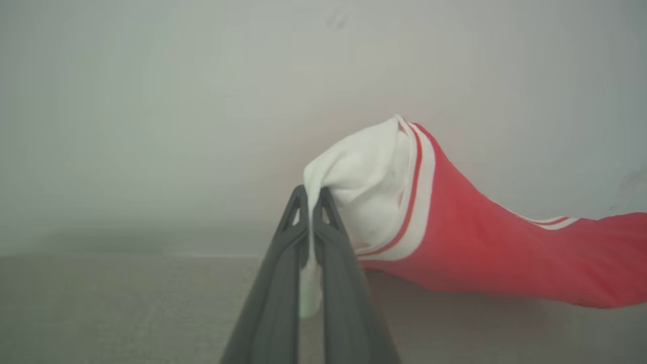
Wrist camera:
<question>Estimate the camera's range to the spot at <262, 214>.</question>
<answer>0.418 m</answer>
<question>How far is the pale wall seen at <202, 101> to the spot at <558, 198>?</question>
<answer>0.634 m</answer>
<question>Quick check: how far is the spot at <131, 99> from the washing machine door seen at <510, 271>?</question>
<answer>I can't find the washing machine door in this picture.</answer>
<question>Is the spot at <468, 77> nearer the camera than the spot at <568, 133>, or is it the reverse?</question>
<answer>the spot at <468, 77></answer>
